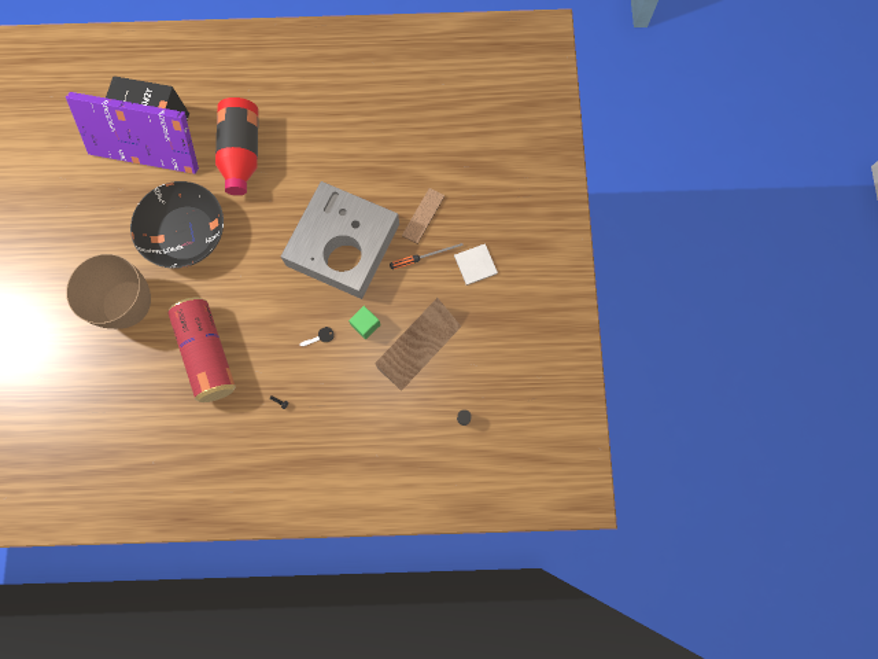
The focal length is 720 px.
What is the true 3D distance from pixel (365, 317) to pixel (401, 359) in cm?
7.4
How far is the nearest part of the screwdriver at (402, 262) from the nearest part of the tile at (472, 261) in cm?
0.9
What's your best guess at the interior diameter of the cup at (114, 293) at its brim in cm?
9.3
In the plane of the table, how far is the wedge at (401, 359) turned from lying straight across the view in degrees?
48
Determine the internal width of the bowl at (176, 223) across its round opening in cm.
12.7
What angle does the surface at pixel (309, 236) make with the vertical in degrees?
90
